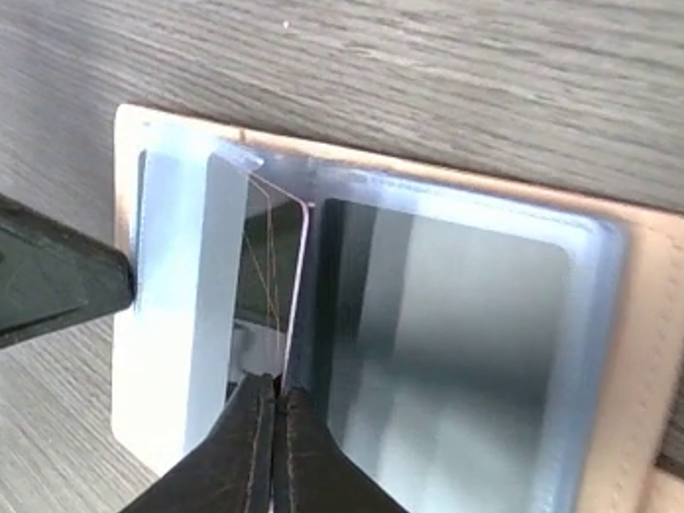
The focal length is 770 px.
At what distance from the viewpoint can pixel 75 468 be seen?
0.27 metres

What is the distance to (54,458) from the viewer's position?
278 millimetres

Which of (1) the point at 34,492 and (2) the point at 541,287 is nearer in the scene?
(2) the point at 541,287

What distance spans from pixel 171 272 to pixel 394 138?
78 millimetres

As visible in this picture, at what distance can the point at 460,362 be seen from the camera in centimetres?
14.9

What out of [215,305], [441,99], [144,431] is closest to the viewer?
[441,99]

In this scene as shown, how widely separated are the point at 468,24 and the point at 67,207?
0.508ft

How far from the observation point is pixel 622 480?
0.427 feet

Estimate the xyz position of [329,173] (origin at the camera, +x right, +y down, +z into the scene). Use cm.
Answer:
(-0.3, -1.7, 16.5)

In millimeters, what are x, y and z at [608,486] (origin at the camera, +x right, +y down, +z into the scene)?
(45, 39, 132)

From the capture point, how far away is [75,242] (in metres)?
0.20

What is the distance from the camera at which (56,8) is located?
236 millimetres

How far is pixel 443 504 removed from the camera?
155 millimetres

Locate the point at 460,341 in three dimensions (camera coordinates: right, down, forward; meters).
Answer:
(0.023, 0.016, 0.149)

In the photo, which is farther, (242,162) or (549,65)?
(242,162)

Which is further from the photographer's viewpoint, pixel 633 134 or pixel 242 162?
pixel 242 162

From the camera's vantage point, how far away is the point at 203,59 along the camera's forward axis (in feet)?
0.63

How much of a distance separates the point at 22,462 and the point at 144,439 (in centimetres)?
10.4

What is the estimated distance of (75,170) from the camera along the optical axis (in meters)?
0.24

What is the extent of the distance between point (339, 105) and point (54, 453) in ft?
0.62

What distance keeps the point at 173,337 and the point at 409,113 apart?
0.307 ft

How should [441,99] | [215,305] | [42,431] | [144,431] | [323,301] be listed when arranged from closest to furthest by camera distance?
[441,99] → [323,301] → [215,305] → [144,431] → [42,431]

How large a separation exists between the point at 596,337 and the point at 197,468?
72 millimetres
